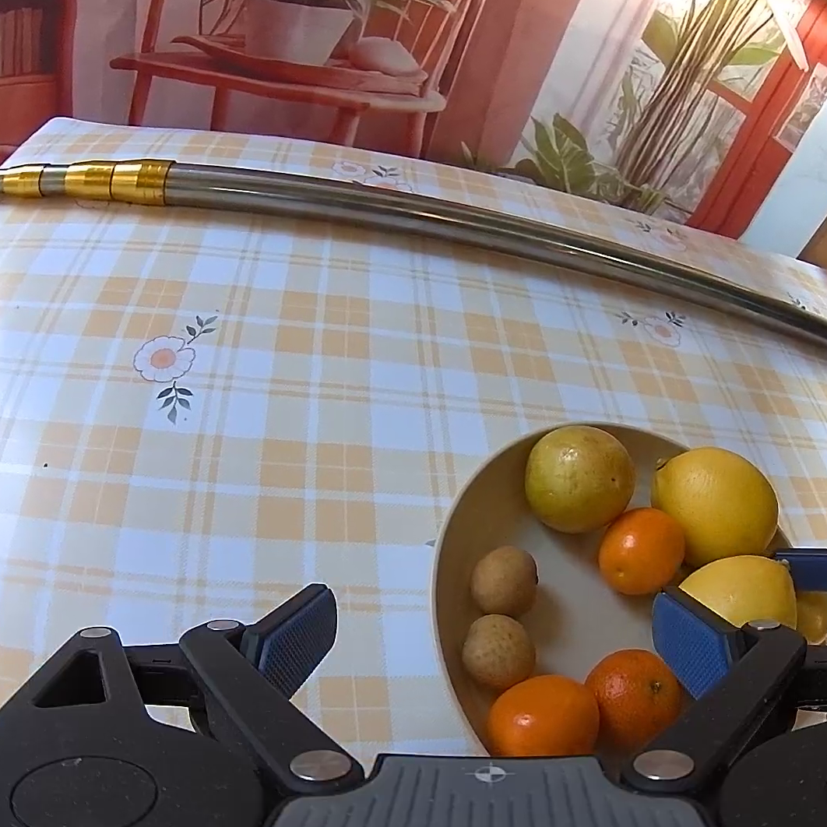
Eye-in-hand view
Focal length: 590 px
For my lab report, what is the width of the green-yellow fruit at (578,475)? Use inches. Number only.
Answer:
1.8
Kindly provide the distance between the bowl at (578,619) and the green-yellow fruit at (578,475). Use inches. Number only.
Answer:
2.4
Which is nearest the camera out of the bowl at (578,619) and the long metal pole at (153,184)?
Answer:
bowl
